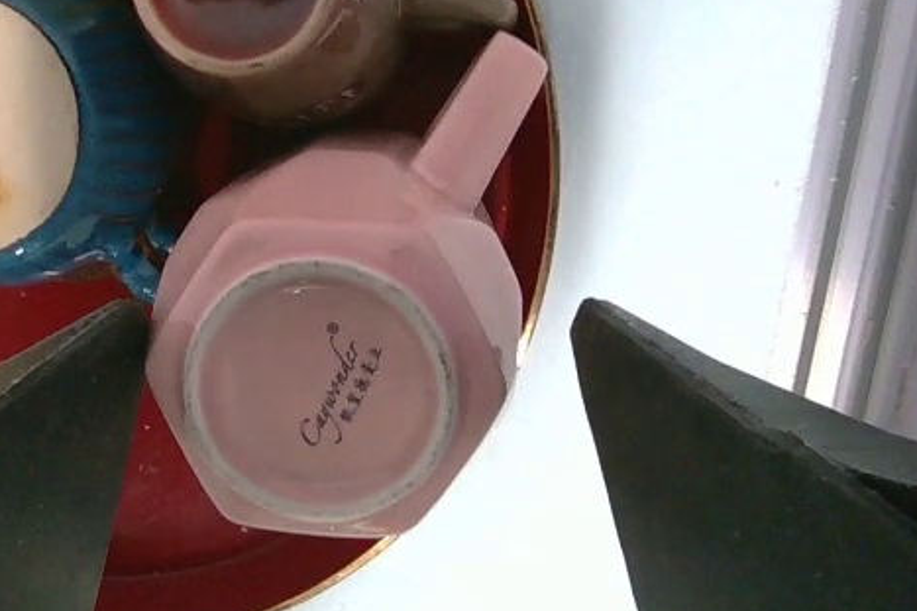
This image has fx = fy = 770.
Q: At which pixel can you see an upside-down pink mug, and how far away, in mm? (Use "can't see it" if it's out of view.)
A: (319, 393), 129 millimetres
